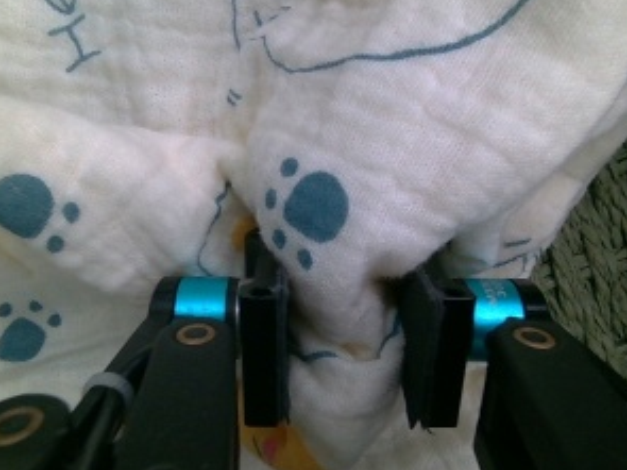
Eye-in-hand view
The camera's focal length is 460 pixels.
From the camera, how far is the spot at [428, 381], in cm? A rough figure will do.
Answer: 8 cm
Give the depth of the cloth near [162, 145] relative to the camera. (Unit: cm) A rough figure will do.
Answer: 9 cm
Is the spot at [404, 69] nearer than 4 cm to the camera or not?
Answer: No
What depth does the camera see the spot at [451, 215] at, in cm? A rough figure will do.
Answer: 8 cm
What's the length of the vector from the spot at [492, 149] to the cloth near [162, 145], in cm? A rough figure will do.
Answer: 6 cm
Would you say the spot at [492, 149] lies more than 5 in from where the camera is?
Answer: No
